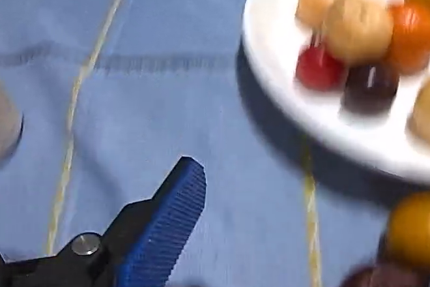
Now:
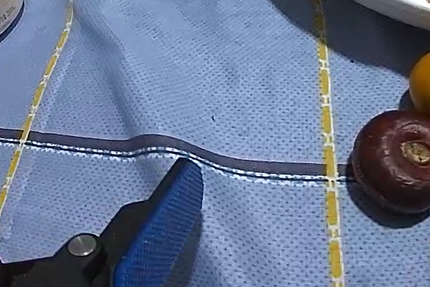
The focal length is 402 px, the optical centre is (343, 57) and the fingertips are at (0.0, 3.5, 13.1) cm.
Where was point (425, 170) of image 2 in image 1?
out of view
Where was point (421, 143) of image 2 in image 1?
out of view
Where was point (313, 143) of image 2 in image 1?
[303, 284]
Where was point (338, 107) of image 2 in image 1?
[324, 249]
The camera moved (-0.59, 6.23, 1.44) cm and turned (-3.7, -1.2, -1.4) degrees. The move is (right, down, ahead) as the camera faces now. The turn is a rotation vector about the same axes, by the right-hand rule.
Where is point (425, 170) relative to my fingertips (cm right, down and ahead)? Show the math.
In image 1: out of view, so can't triangulate
Depth by eye: about 14.0 cm
Right of the camera: about 3.0 cm
Down from the camera: about 4.1 cm
Offset = (right, down, depth) - fingertips = (3.0, 4.1, 14.0) - (0.0, 3.5, 13.1) = (3.0, 0.6, 0.9) cm
Between the fingers? maybe
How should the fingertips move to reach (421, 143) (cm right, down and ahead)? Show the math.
In image 1: out of view, so can't triangulate
Depth by eye: about 14.8 cm
Right of the camera = (x - centre x) * depth / focal length = (421 - 343) * 14.8 / 402 = 2.9 cm
Down from the camera = (y - centre y) * depth / focal length = (143 - 57) * 14.8 / 402 = 3.2 cm
Offset = (right, down, depth) - fingertips = (2.9, 3.2, 14.8) - (0.0, 3.5, 13.1) = (2.9, -0.3, 1.7) cm
Between the fingers? no
